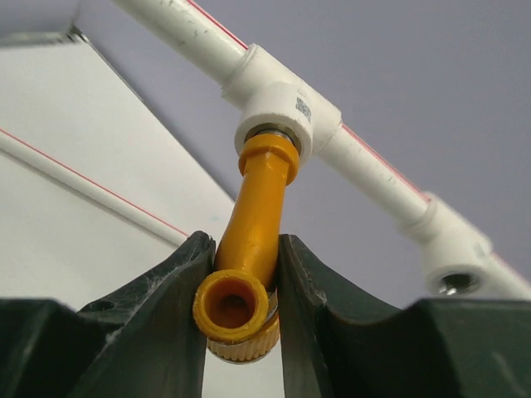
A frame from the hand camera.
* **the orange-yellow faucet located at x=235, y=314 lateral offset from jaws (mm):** left by 2
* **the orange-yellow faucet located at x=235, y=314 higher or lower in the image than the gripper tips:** lower
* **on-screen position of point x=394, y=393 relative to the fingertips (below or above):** below
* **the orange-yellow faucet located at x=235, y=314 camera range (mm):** 107
